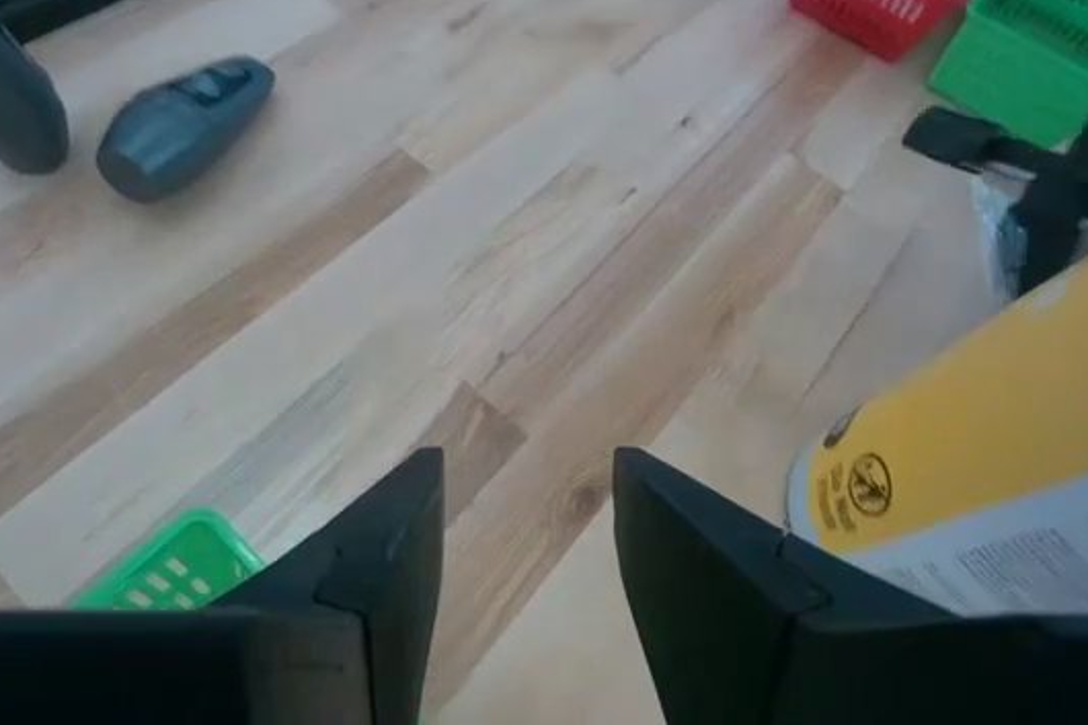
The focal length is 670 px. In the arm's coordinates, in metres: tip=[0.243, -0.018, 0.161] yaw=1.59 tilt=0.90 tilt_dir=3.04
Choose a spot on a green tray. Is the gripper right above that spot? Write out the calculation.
Green tray: at (198, 559)
Where the gripper would land: (441, 640)
Error right in the image ≈ -0.085 m
Error up in the image ≈ 0.016 m
Image right, in the arm's axes = (cos(yaw), sin(yaw)) = (cos(1.59), sin(1.59)) = (-0.019, 1.000)
Image up, in the arm's axes = (-sin(yaw), cos(yaw)) = (-1.000, -0.019)
Move = error right × image right + error up × image up = -0.085 × (-0.019, 1.000) + 0.016 × (-1.000, -0.019) = (-0.014, -0.085) m
New position = tip + move = (0.243, -0.018) + (-0.014, -0.085) = (0.229, -0.103) m
Distance to move = √((-0.014)² + (-0.085)²) = 0.086 m
Lined up (within 0.02 m)? 0.086 ≥ 0.02, so no
